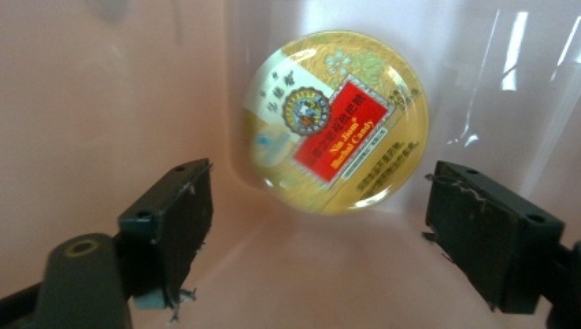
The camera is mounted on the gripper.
In terms of distance to the camera, which is greater: the spot at pixel [481, 210] or the spot at pixel [270, 170]?
Answer: the spot at pixel [270, 170]
Give me the depth of the spot at pixel [308, 191].
Answer: 0.138 m
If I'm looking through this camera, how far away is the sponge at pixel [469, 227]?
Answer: This image doesn't seem to have a sponge in it.
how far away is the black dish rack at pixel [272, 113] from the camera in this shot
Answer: I'd need a view that shows the black dish rack, and this one doesn't.
